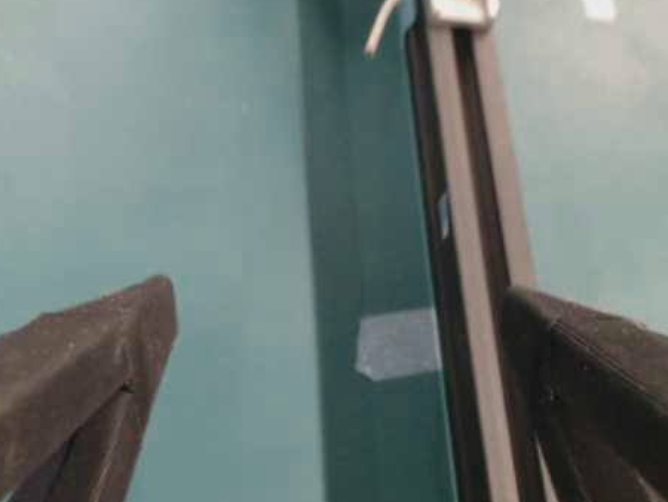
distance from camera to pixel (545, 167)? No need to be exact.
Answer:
29cm
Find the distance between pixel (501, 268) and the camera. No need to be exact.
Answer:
23cm
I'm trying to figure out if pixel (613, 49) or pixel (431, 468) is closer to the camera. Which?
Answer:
Pixel (431, 468)
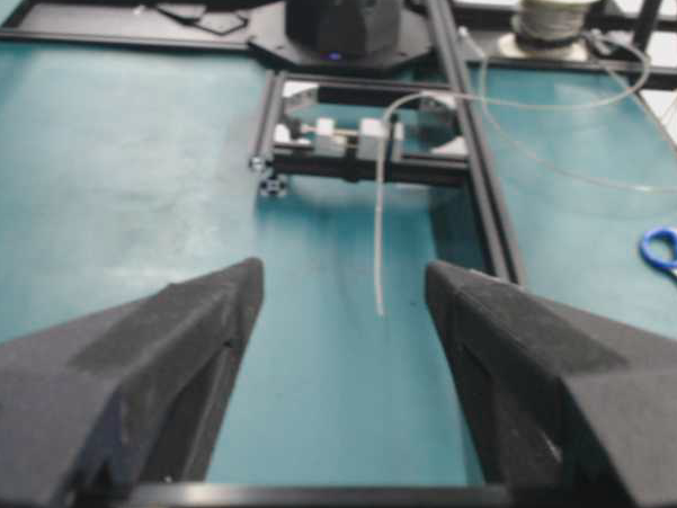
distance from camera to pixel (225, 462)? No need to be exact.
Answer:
37cm
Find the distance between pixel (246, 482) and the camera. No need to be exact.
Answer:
36cm
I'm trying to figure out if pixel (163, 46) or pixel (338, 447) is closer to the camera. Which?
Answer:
Pixel (338, 447)
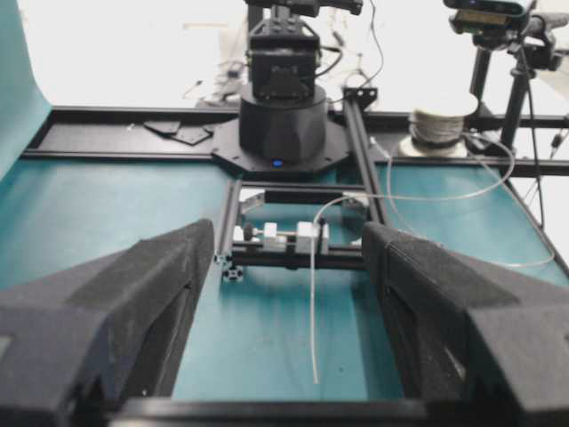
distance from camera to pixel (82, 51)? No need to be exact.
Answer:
125cm
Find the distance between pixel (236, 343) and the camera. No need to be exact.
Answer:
51cm
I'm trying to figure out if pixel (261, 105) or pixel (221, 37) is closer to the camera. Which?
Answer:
Pixel (261, 105)
